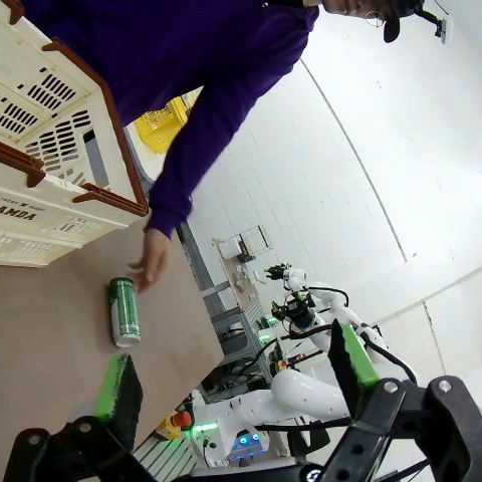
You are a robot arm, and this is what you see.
which one is more distant the basket at x=10, y=151 or the can
Reply in plain English.
The farther one is the can.
I need the length of the can. Reply in plain English.
Best guess, 136 millimetres.
